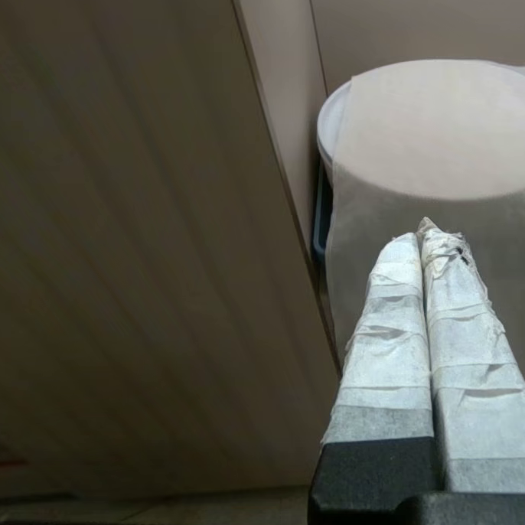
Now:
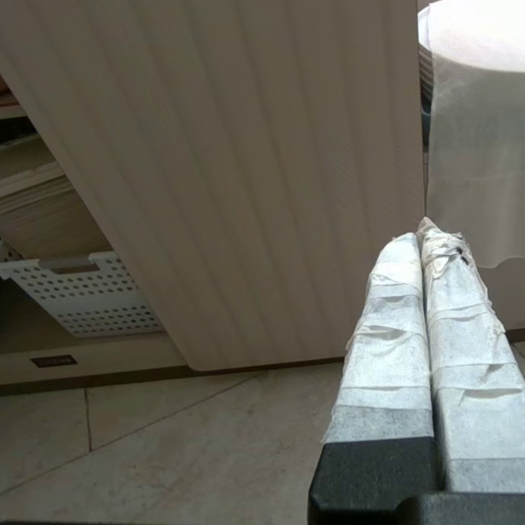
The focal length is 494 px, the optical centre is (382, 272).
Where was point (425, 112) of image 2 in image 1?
[320, 248]
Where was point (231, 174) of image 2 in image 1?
[65, 321]
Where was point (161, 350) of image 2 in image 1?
[46, 474]
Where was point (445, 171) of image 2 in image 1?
[355, 315]
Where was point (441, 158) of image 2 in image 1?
[346, 301]
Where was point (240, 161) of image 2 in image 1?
[73, 309]
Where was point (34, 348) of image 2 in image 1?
out of view
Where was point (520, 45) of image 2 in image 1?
[455, 149]
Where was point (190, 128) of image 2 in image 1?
out of view
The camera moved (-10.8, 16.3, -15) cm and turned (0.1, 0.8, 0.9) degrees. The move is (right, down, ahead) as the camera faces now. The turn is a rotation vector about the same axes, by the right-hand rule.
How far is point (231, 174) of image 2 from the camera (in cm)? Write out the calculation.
Same point in image 1: (65, 321)
Lens distortion: small
Corrected for the turn = (65, 321) rotated by (-0.1, -0.8, -0.9) degrees = (56, 327)
Shift in x = 56 - 231 = -175 px
Pixels from centre = 56 - 382 = -326 px
Depth = (focal length * move right - pixels from centre * move ahead) / shift = (494 * (-10.8) - (-326) * (-15)) / (-175) = (-5335.2 - 4890) / (-175) = -10225.2 / (-175) = 58.4 cm
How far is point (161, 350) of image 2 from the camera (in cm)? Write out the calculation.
Same point in image 1: (46, 474)
Lens distortion: too large to triangulate
Depth by eye ≈ 83.7 cm
